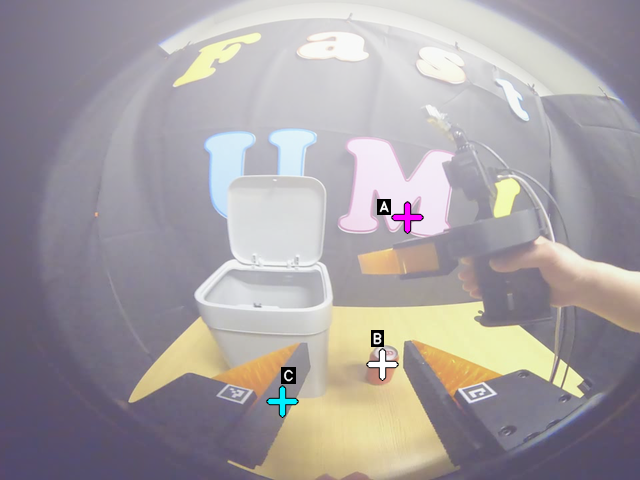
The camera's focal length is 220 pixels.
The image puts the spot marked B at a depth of 0.35 m.
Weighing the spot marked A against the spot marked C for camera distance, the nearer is the spot marked C.
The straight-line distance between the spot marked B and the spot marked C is 0.36 m.
